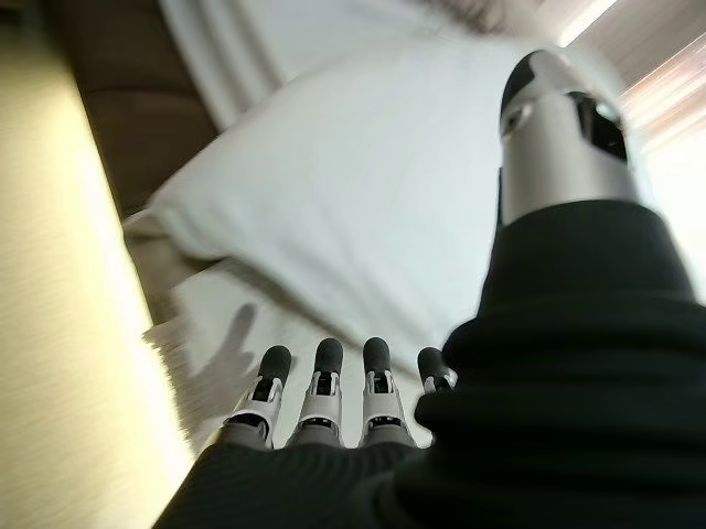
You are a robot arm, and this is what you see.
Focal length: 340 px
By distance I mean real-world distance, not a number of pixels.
The estimated distance from the spot at pixel (194, 237) to the spot at pixel (212, 170) is 3 inches.
The spot at pixel (355, 293) sits 12 inches from the camera.
Of the spot at pixel (32, 44) and the spot at pixel (205, 200), the camera is closer to the spot at pixel (205, 200).
The range from the camera to the spot at pixel (244, 71) is 20 inches.
The range from the camera to the spot at pixel (194, 237) is 13 inches.
